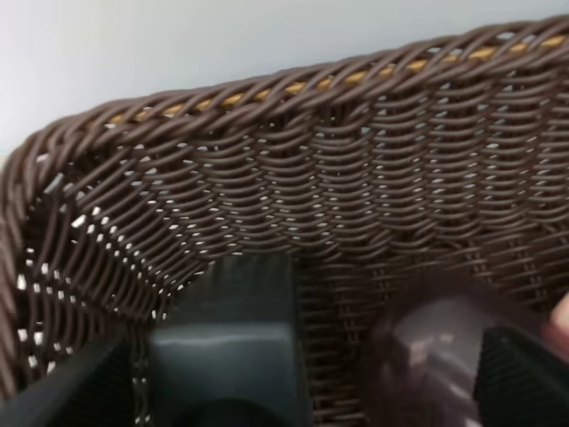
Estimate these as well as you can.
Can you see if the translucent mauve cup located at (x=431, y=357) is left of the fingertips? no
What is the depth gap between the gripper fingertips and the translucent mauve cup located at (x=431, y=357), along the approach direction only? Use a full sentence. The fingertips would draw even with the translucent mauve cup located at (x=431, y=357) after a forward move of 36mm.
